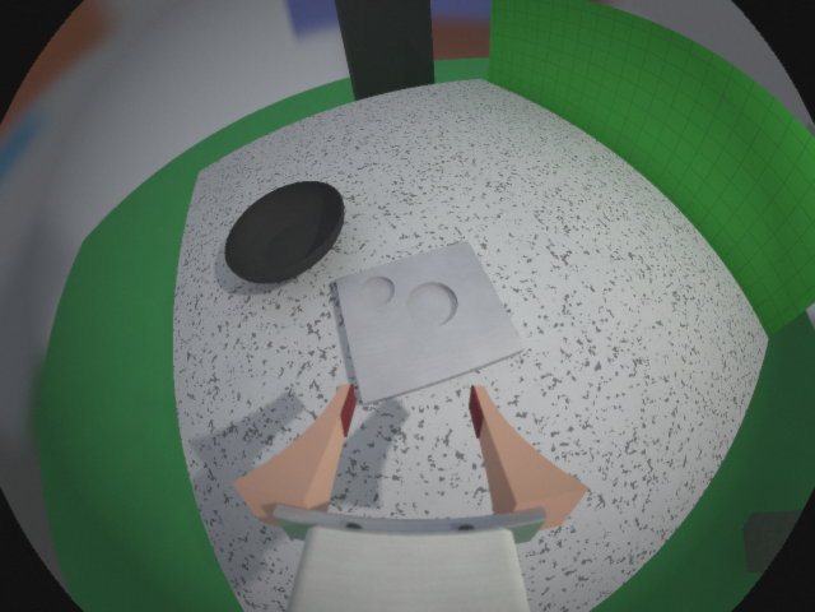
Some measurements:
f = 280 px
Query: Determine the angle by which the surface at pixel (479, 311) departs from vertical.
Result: 90 degrees.
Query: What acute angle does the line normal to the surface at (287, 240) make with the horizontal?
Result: 90 degrees.
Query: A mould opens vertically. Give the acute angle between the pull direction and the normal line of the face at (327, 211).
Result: 40 degrees.
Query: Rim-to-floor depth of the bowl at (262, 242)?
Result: 1.4 inches.
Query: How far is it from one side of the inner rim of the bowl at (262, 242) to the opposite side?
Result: 5.2 inches.
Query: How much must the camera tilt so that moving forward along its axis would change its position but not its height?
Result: 61 degrees.
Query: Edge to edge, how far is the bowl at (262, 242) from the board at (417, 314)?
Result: 0.9 inches.
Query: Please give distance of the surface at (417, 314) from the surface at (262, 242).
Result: 7.9 inches.
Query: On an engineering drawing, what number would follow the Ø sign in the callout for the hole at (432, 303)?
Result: 1.7 inches.
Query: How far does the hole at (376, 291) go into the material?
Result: 0.2 inches.
